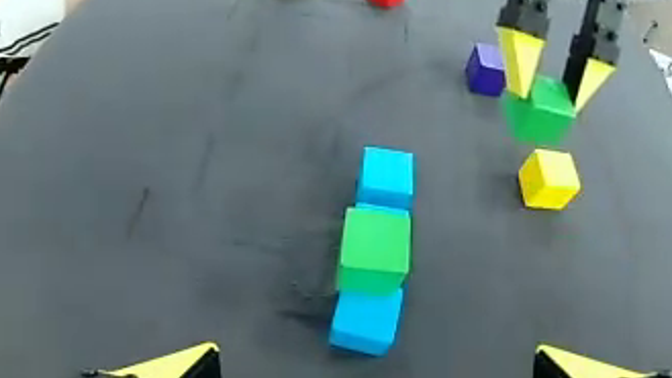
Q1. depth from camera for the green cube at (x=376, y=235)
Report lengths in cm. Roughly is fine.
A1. 19 cm

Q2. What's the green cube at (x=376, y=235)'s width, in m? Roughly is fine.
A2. 0.03 m

